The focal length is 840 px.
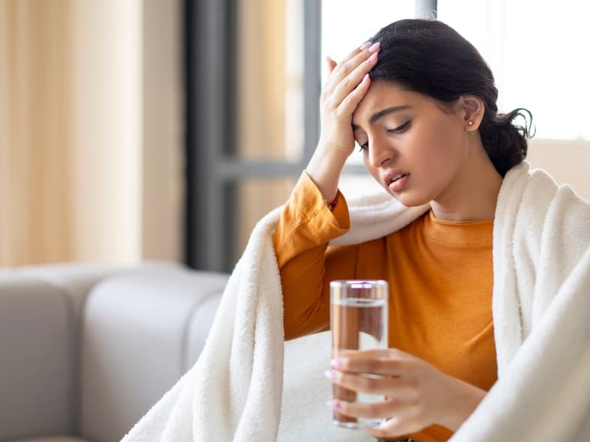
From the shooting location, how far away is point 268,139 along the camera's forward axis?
340 centimetres

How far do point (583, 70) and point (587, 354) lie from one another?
145 centimetres

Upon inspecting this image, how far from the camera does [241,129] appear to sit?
338 cm

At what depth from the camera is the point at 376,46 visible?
1308 mm

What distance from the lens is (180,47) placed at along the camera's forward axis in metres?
3.33

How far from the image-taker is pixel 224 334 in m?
1.42

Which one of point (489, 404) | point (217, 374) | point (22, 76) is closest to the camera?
point (489, 404)

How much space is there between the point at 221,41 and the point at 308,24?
1.61ft

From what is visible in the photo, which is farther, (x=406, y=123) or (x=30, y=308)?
(x=30, y=308)

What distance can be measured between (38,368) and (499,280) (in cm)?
137

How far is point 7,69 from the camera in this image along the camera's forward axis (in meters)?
3.20

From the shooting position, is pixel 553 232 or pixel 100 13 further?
pixel 100 13

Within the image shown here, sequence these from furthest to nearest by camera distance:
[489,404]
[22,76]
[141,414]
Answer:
[22,76] → [141,414] → [489,404]

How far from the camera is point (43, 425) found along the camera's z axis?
7.21 feet

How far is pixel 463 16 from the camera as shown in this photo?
7.69 feet

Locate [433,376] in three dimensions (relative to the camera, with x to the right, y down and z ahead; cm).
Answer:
(18, 20, 108)

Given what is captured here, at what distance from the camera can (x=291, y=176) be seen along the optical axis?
2.97 meters

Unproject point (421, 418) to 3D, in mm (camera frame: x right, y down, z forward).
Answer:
(160, 251, 1070)

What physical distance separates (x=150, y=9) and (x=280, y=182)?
840 millimetres

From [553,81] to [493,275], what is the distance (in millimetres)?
1240

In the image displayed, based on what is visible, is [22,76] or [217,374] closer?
[217,374]

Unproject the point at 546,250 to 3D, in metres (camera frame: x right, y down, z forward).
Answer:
(0.36, 0.04, 1.22)

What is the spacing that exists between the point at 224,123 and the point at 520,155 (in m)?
2.02
